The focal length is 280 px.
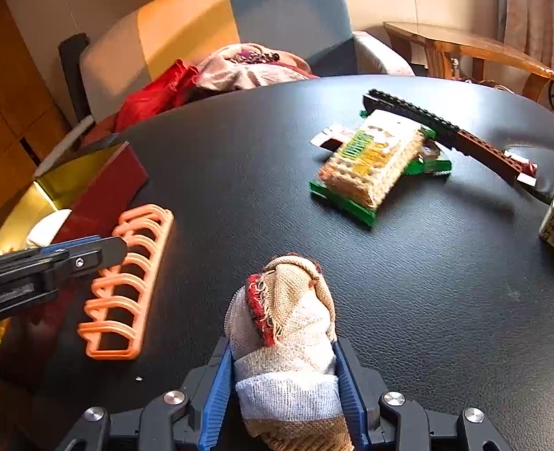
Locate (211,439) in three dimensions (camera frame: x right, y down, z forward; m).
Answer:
(-0.021, 0.064, 0.064)

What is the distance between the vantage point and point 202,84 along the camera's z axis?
23.00 inches

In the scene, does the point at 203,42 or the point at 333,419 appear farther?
the point at 203,42

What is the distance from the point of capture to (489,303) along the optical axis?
0.126m

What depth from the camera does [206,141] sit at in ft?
1.100

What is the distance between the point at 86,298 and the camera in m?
0.201

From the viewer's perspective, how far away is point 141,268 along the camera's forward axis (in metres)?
0.199

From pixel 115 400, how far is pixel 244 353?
0.381 ft

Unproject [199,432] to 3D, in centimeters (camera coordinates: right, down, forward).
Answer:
(-2.3, 5.6, 5.9)

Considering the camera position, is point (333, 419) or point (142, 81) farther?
point (142, 81)

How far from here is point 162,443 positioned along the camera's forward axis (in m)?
0.050

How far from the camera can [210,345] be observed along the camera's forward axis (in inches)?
5.90

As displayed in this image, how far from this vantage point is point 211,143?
328 millimetres

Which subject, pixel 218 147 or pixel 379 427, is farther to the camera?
pixel 218 147

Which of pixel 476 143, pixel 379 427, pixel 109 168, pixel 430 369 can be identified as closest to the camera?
pixel 379 427

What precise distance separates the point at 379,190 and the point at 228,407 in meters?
0.166

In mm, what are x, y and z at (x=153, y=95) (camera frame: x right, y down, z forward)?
(-388, -430, 757)

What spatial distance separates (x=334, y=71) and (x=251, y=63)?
325 mm

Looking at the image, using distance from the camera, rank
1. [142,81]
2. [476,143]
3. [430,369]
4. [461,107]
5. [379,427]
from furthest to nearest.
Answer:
[142,81]
[461,107]
[476,143]
[430,369]
[379,427]

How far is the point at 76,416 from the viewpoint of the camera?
0.411ft

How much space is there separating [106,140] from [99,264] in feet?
1.672

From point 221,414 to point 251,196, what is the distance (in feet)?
0.589

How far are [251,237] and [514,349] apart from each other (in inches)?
7.57
